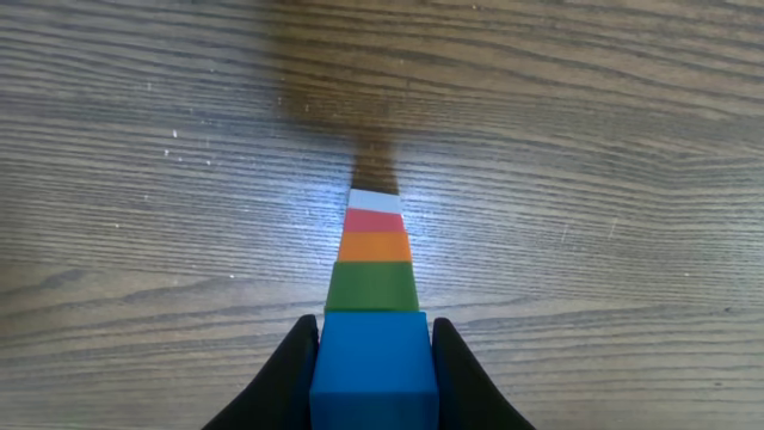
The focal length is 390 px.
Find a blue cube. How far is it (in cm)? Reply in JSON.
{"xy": [375, 386], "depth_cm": 7.3}
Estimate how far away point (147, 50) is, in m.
0.17
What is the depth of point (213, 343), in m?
0.24
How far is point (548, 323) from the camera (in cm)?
23.6
